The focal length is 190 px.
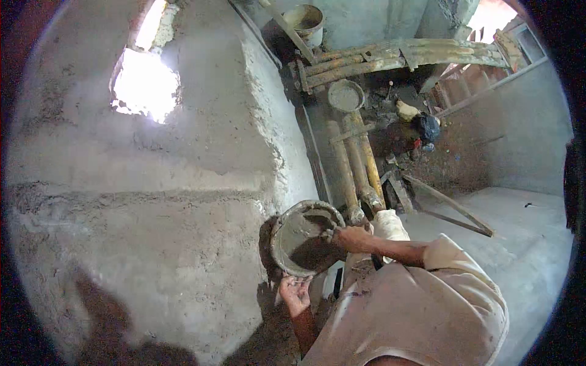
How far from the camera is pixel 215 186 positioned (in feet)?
1.516

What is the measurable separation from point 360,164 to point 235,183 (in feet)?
3.444

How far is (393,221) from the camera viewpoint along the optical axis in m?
0.727

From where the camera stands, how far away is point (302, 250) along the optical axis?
0.664 metres

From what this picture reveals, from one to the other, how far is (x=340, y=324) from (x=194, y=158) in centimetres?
46.6

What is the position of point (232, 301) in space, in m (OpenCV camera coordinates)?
(-0.157, 0.299, 0.405)

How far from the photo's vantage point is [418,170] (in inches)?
93.64

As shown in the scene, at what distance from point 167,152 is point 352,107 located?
4.067ft

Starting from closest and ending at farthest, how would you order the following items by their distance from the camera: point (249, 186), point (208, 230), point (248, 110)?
1. point (208, 230)
2. point (249, 186)
3. point (248, 110)

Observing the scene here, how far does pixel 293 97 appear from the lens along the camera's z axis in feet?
5.134

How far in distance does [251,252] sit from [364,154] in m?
1.119

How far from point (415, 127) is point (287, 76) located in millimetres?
2170

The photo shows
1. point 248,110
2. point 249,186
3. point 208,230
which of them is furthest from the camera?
point 248,110

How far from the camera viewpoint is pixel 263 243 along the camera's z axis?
0.641 m

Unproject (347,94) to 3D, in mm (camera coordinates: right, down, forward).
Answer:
(397, -676, 1216)

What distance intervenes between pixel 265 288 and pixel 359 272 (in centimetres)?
31.6

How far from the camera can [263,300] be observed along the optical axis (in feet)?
1.750

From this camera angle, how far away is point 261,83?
3.195 feet

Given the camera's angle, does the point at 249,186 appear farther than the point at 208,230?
Yes

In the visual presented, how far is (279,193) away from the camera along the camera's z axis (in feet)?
2.892

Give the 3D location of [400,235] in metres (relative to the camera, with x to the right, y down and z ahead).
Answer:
(0.405, 0.183, 0.603)
